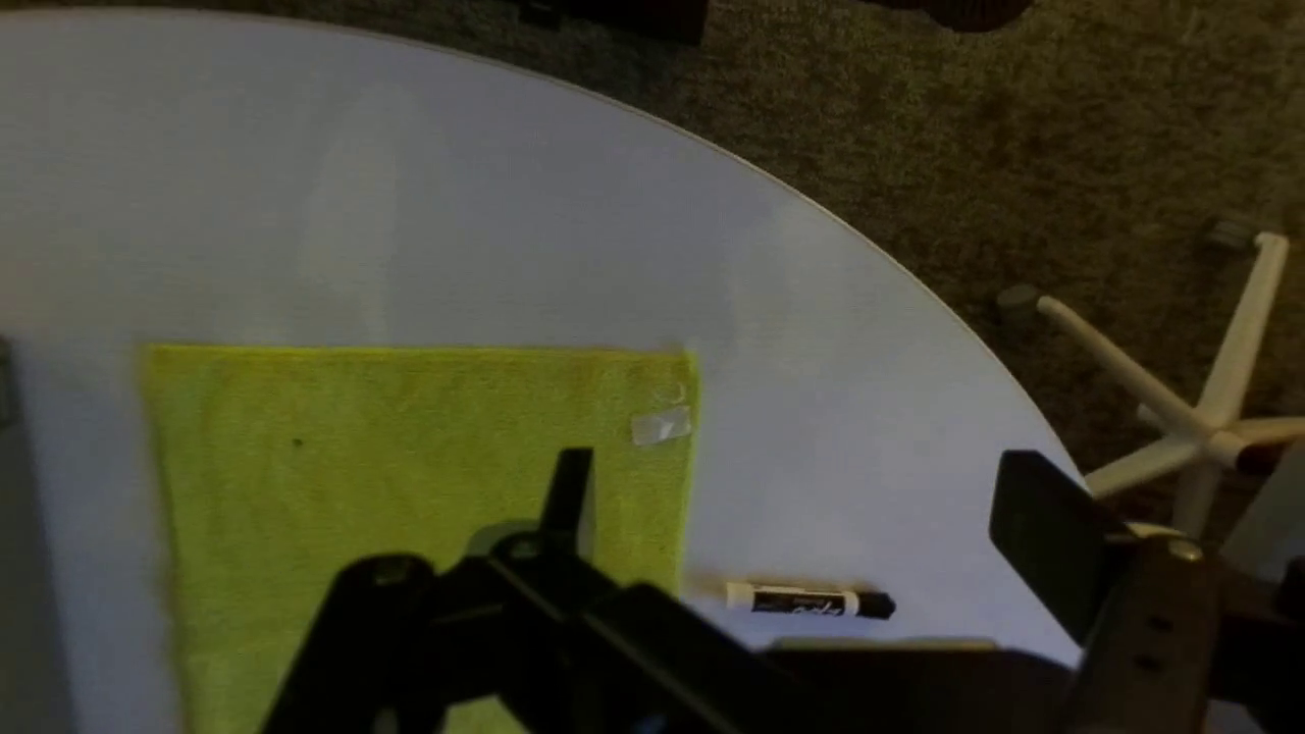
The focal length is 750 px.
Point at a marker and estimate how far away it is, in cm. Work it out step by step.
Location: (786, 599)
Edges: (726, 595), (895, 607)
Span in the image = √((895 - 726)² + (607 - 595)²) = 169 px
Actual span ≈ 11.9 cm
Distance from the camera = focal length · actual span / span in the image = 750 · 11.9 / 169 = 52.8 cm
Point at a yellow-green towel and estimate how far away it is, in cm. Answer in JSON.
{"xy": [347, 455], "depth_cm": 44.6}
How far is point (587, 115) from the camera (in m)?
0.406
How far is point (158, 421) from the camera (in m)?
0.432
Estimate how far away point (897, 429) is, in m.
0.481
